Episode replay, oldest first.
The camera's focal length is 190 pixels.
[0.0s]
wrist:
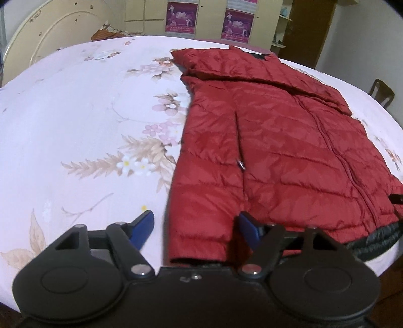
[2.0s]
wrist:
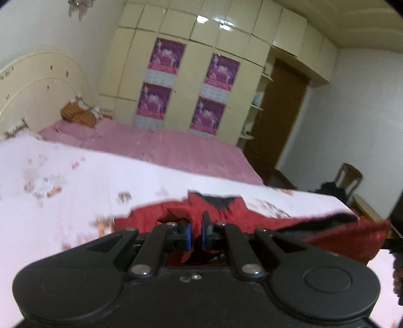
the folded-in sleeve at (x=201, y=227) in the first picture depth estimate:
13.5 centimeters.
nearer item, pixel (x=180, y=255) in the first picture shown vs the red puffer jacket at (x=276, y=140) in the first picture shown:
Pixel (x=180, y=255) in the first picture shown.
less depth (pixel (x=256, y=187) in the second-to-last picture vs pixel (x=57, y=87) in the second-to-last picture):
Pixel (x=256, y=187) in the second-to-last picture.
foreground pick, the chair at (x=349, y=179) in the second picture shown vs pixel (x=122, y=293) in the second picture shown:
Pixel (x=122, y=293) in the second picture shown.
